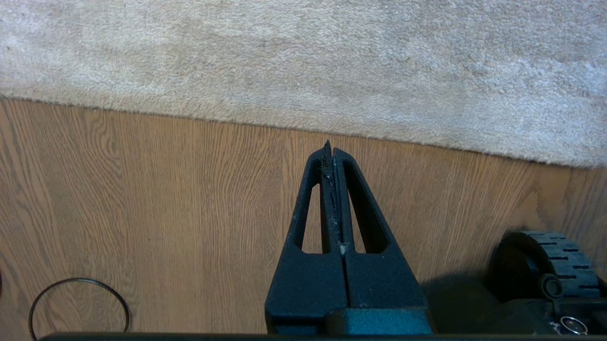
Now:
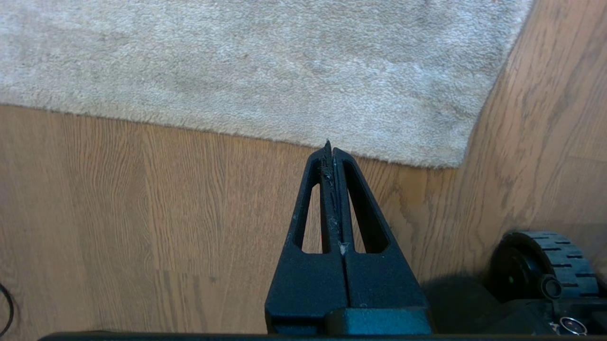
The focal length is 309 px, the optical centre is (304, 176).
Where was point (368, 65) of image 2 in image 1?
[533, 65]
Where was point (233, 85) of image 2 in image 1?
[390, 88]
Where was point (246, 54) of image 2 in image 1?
[409, 57]
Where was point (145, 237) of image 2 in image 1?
[269, 244]
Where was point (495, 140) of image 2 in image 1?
out of view
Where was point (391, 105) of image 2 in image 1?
[556, 105]
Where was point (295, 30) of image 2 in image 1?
[463, 32]
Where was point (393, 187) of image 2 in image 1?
[533, 187]
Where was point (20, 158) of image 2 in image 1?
[154, 167]
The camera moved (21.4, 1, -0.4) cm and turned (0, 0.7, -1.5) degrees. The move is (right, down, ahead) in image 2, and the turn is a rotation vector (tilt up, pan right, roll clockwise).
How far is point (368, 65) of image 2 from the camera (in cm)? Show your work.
Match in image 1: (533, 65)
Lens distortion: small
Corrected for the turn = (533, 65) rotated by (0, -0.7, 1.5) degrees = (530, 72)
Disparity in x = 530 - 368 = 162 px
Pixels from centre = 530 - 304 = 226 px
Depth = (focal length · move right - pixels from centre · move ahead) / disparity = (309 · 21.4 - 226 · (-0.4)) / 162 = (6612.6 - (-90.4)) / 162 = 6703 / 162 = 41.4 cm
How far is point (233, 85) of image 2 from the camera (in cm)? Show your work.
Match in image 1: (390, 88)
Lens distortion: small
Corrected for the turn = (390, 88) rotated by (0, -0.7, 1.5) degrees = (388, 91)
Disparity in x = 388 - 233 = 155 px
Pixels from centre = 388 - 304 = 84 px
Depth = (focal length · move right - pixels from centre · move ahead) / disparity = (309 · 21.4 - 84 · (-0.4)) / 155 = (6612.6 - (-33.6)) / 155 = 6646.2 / 155 = 42.9 cm
